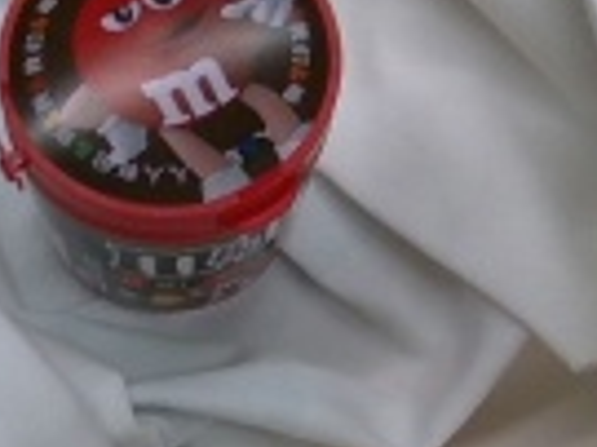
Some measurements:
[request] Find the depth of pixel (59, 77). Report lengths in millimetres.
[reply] 173 millimetres
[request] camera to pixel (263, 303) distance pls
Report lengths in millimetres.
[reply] 244 millimetres
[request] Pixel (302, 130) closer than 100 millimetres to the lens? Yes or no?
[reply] no
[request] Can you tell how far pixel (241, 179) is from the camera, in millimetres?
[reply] 172 millimetres
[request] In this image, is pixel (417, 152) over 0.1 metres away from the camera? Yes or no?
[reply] yes
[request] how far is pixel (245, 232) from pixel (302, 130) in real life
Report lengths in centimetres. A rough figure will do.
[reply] 2 centimetres
